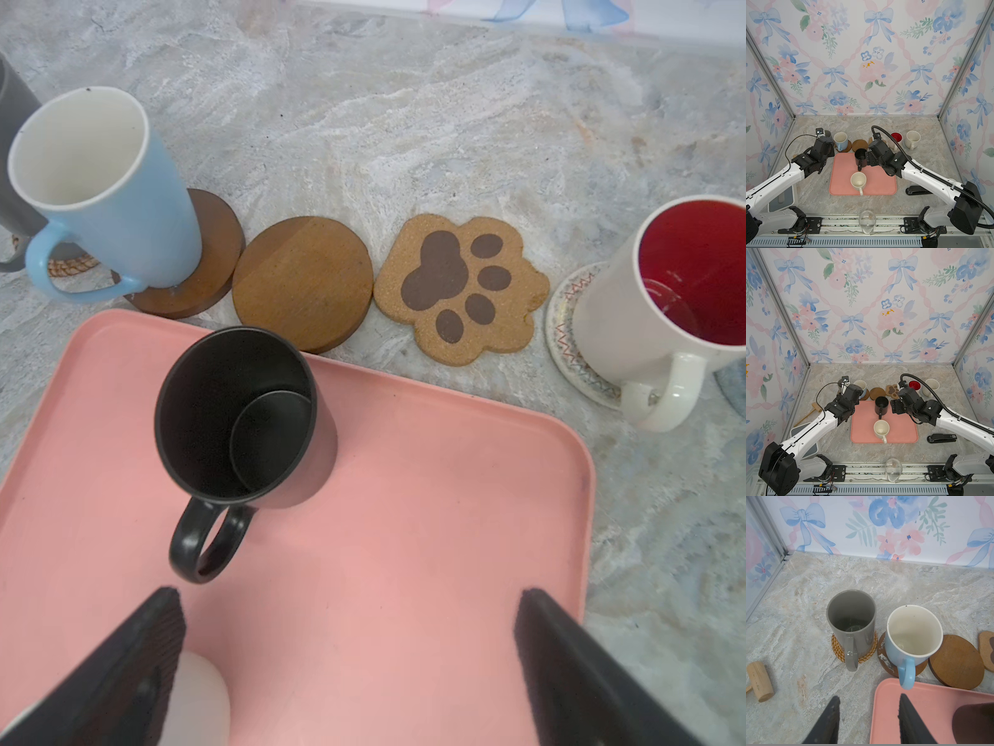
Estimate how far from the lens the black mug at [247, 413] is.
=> The estimated depth of the black mug at [247, 413] from the camera is 11.4 inches.
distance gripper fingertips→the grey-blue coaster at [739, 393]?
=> The grey-blue coaster at [739, 393] sits 12.4 inches from the gripper's fingertips.
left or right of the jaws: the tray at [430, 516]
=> Aligning the TCP with the tray at [430, 516] requires a shift to the right.
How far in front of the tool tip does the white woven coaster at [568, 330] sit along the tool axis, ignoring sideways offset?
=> The fingertips would draw level with the white woven coaster at [568, 330] after a forward move of 8.4 inches.
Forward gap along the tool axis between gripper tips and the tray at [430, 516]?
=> Moving straight along its axis, the tool tip reaches the level of the tray at [430, 516] after 5.5 inches.
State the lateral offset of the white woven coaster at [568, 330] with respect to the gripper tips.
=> The horizontal offset in the image from the tool tip to the white woven coaster at [568, 330] is 6.2 inches to the right.
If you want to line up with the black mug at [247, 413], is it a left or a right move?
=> The lateral correction needed for the black mug at [247, 413] is to the left.
